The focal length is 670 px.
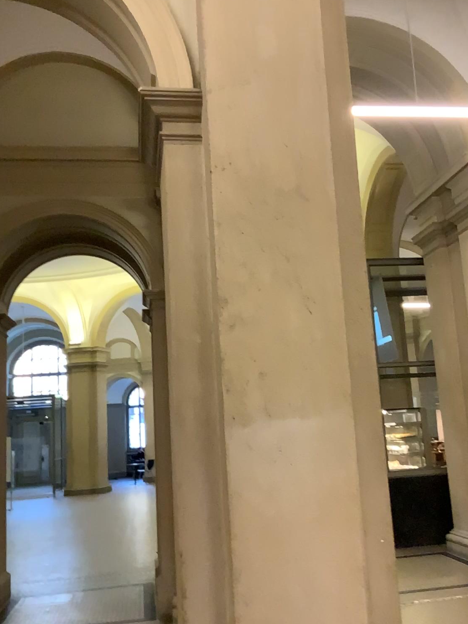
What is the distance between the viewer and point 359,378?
2870 millimetres

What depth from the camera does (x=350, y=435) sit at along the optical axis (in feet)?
8.94

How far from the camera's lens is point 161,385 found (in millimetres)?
2902

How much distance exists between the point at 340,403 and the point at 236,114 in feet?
4.28

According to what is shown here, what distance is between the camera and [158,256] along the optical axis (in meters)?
2.98

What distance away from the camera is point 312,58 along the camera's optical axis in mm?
2978

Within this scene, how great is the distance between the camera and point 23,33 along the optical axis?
3551 mm

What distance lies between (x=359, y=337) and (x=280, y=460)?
66 centimetres

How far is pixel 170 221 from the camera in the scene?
9.75 feet

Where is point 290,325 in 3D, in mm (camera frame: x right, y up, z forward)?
(230, -55, 2736)

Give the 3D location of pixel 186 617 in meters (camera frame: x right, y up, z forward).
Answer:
(-0.19, -1.24, 2.73)

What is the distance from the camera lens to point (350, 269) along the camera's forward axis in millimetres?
2881

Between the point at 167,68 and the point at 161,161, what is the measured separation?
0.43 metres

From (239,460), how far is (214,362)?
0.39m

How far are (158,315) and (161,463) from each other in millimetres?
637

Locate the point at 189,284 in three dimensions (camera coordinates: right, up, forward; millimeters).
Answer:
(-190, 118, 2891)

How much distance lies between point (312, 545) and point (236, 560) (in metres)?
0.30

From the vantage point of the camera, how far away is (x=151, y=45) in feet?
9.97
